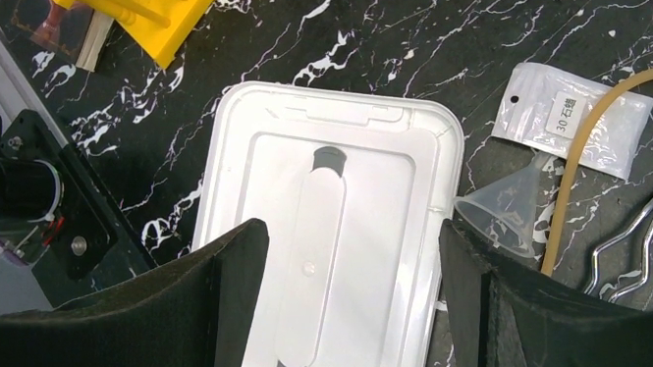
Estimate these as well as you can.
(1) If your eyes travel down the frame, which of the white packet @ (550, 99) or the white lid @ (336, 163) is the final one they meet?
Solution: The white lid
(2) A scan reads the image's pixels row by row starting from the top. Which does it reach first, the white packet @ (550, 99) or the funnel @ (498, 208)?
Solution: The white packet
(3) Which side of the white lid @ (336, 163), left or right from the camera's view, is farther from the funnel @ (498, 208) for a hand to reach in?
Solution: Left
(4) If I widen the canvas only on the side opposite where the white packet @ (550, 99) lies relative to the gripper, do I extend the left or right edge?
Solution: Left
